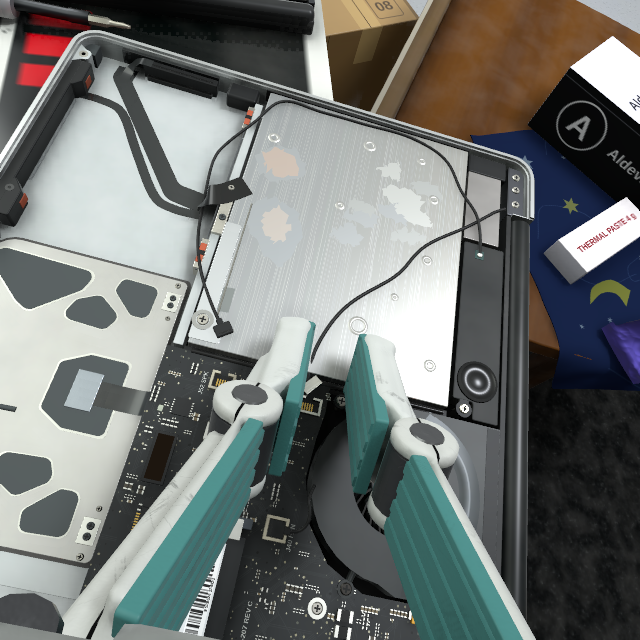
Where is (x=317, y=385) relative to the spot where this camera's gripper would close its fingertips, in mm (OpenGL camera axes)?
(-4, -5, -18)

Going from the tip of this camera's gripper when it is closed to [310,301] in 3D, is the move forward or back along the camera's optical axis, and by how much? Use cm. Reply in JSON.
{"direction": "forward", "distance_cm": 3.2}

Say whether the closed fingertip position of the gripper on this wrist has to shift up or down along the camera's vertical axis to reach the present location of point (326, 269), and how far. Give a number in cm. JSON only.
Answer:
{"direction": "up", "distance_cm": 4.0}

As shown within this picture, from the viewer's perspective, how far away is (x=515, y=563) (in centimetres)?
17.8

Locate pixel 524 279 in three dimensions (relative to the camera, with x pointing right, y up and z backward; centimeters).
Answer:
(9.1, 1.8, -22.9)

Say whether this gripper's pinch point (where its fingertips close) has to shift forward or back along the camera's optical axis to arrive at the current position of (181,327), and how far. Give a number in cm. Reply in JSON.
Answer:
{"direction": "forward", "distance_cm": 1.9}

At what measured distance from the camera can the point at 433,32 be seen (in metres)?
0.658

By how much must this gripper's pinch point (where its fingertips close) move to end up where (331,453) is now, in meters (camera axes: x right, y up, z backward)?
(0.001, -0.027, -0.009)

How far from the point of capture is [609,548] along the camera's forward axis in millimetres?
981

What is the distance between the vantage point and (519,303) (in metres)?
0.223

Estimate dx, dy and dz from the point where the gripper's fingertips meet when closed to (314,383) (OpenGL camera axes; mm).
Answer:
(-5, -4, -19)

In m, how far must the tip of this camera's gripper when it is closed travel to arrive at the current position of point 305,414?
0.023

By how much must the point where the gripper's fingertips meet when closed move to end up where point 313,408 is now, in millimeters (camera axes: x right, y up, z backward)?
(-5, -13, -17)

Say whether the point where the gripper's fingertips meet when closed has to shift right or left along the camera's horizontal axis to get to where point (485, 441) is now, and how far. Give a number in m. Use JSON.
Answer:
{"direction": "right", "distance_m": 0.059}

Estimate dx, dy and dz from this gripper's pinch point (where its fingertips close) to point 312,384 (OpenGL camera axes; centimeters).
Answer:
(-0.6, -0.4, -1.8)

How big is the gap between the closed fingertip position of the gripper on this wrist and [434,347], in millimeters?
56

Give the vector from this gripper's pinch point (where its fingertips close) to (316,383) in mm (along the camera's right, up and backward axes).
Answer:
(-4, -4, -19)
